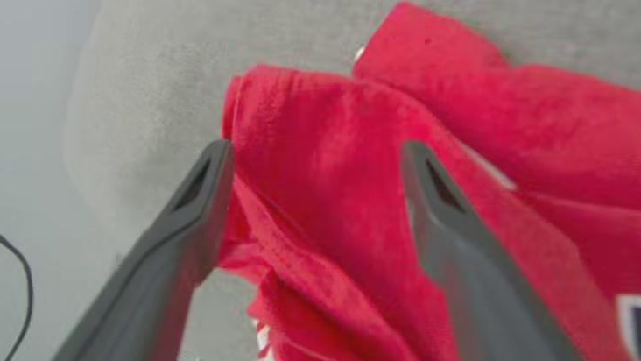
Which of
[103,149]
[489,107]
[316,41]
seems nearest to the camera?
[489,107]

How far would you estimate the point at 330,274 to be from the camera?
15.0 cm

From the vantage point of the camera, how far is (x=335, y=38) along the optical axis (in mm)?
207

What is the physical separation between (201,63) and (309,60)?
0.109 meters

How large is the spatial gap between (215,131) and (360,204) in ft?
0.478

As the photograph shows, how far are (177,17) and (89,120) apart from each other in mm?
211

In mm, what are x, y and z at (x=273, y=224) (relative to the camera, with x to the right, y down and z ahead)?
(-17, 15, 155)

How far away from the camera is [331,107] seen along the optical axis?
15.3 centimetres

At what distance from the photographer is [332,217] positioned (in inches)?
6.10

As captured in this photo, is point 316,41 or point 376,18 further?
point 316,41

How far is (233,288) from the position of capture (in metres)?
0.253

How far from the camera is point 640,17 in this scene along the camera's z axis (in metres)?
0.124

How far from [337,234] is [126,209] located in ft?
0.900

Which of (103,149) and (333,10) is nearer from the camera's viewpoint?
(333,10)

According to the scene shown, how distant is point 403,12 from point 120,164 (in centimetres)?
30.9

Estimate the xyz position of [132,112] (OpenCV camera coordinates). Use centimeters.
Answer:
(-16.7, -6.0, 37.5)

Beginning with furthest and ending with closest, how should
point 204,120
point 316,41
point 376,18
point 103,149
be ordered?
point 103,149 > point 204,120 > point 316,41 > point 376,18

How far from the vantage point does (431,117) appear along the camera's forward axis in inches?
5.59

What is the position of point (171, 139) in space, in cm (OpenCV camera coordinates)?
(-11.0, -3.0, 31.4)

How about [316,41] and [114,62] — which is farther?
[114,62]

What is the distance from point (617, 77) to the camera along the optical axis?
0.415ft

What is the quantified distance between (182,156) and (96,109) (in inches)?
8.83

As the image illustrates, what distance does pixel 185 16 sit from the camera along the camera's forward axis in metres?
0.321
